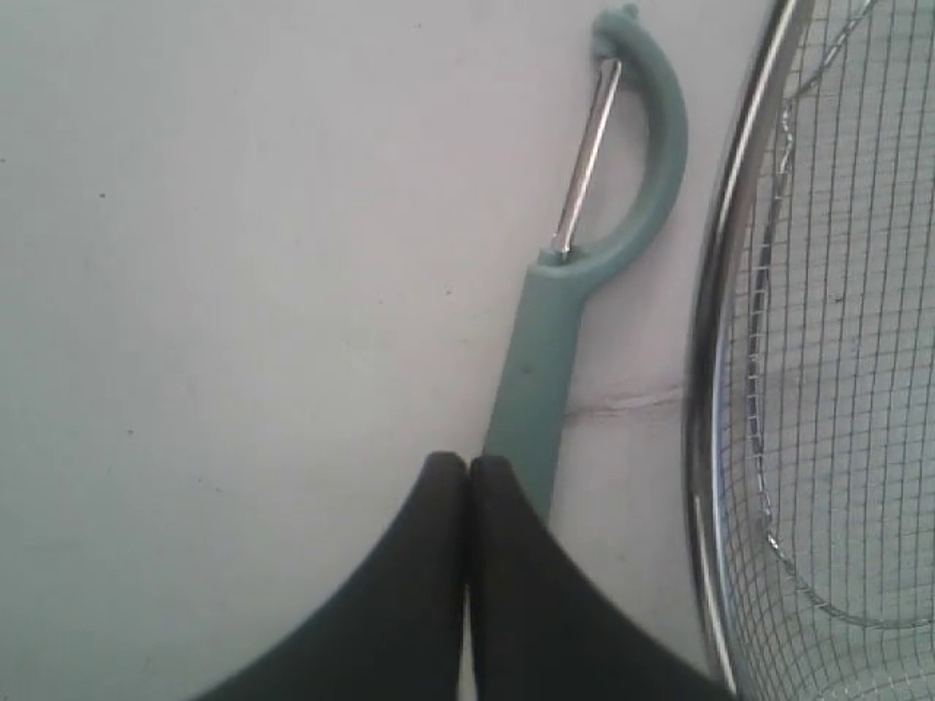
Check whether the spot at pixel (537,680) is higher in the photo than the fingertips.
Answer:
No.
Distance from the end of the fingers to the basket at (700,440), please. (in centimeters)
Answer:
My estimate: 6.0 cm.
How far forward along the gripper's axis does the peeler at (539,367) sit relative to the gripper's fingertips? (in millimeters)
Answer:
About 76 mm.
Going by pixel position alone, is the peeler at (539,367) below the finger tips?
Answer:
No.
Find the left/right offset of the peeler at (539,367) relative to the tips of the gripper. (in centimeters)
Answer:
About 1.9 cm right.
